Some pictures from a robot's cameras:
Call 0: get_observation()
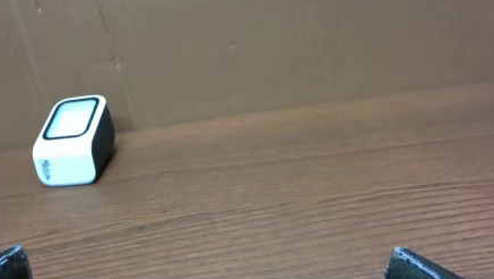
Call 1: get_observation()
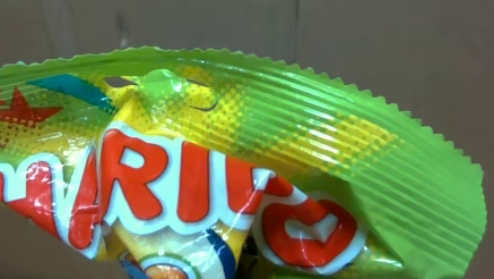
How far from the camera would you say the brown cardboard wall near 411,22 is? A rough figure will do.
about 201 millimeters
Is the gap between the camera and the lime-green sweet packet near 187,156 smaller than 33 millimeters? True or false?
false
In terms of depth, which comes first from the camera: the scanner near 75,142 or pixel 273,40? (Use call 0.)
the scanner near 75,142
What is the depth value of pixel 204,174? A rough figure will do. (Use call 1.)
about 73 millimeters
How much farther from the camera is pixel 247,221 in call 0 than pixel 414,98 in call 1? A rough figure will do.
162 millimeters
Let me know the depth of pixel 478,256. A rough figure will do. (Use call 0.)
about 320 millimeters
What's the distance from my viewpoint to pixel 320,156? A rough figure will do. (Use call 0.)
about 478 millimeters
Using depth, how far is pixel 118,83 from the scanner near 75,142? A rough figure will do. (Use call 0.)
about 163 millimeters
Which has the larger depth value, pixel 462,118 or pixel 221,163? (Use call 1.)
pixel 462,118
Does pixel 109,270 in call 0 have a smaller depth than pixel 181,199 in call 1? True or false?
false
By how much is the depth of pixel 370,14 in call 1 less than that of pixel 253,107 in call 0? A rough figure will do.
431 millimeters
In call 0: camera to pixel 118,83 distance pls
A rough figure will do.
about 599 millimeters
